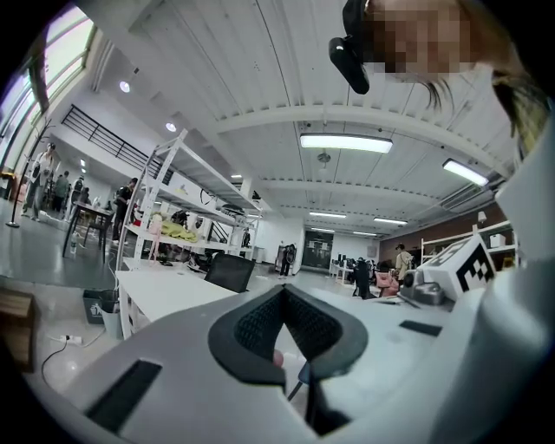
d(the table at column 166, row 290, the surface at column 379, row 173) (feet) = 11.4
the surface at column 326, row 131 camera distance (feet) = 5.5
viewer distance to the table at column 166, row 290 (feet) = 1.9
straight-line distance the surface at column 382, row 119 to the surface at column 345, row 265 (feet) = 15.0
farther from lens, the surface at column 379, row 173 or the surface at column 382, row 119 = surface at column 379, row 173
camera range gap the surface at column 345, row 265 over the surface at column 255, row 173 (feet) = 3.9
